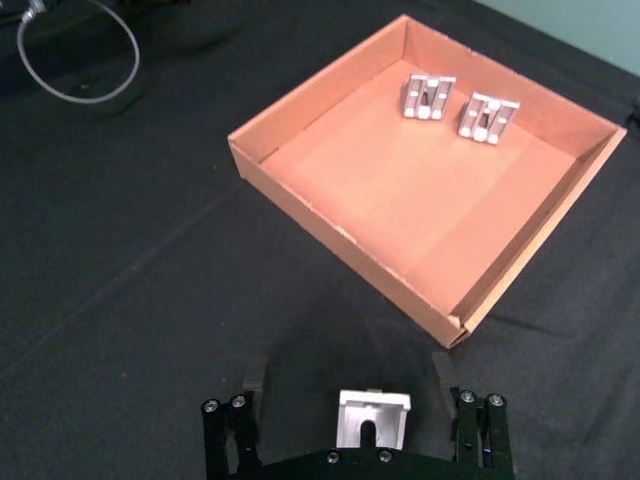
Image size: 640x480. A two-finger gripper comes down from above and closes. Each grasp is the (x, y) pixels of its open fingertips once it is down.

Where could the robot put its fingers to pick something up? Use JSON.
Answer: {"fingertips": [[443, 119], [520, 138]]}

